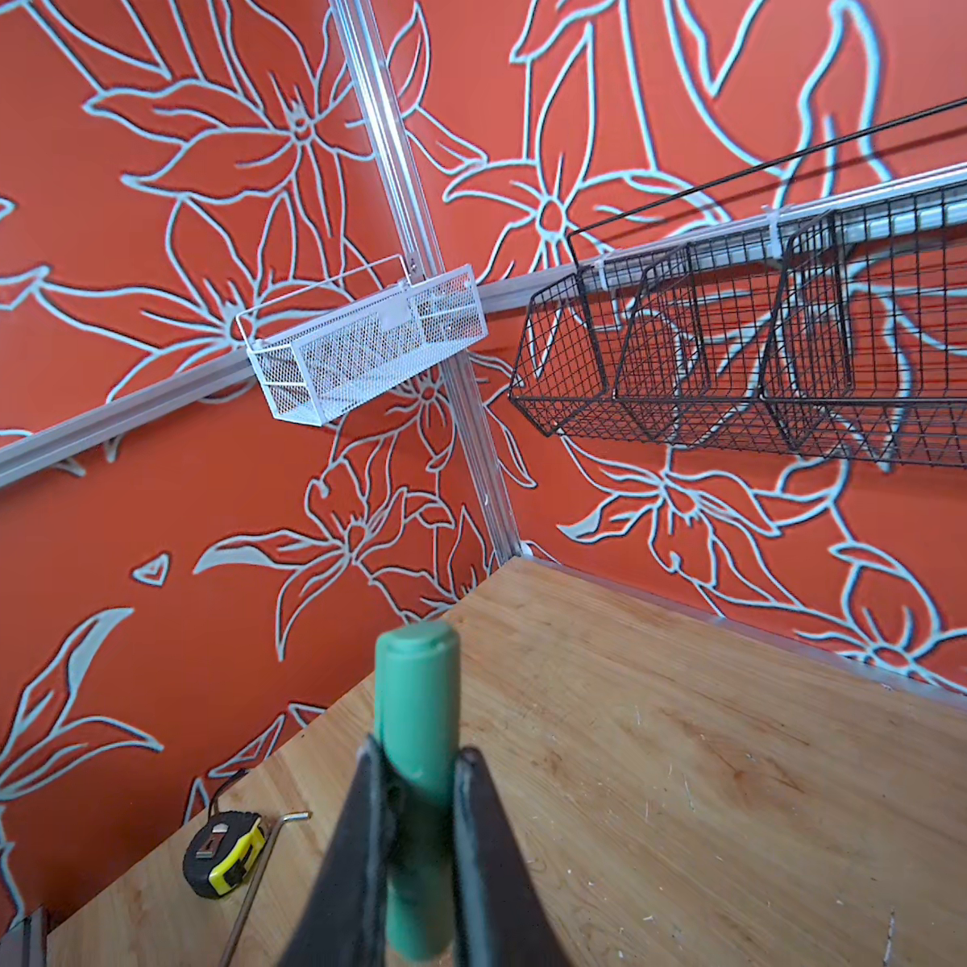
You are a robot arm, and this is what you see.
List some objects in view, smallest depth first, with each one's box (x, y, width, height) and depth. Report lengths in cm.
- yellow black tape measure: [183, 770, 83, 129], 52.9 cm
- white metal basket: [235, 266, 252, 160], 54.6 cm

